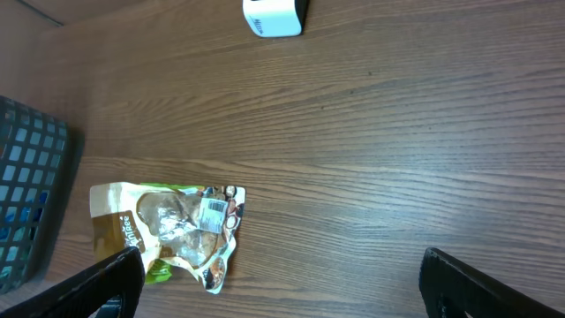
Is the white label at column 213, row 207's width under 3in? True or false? True
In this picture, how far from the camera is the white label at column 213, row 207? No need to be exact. 44cm
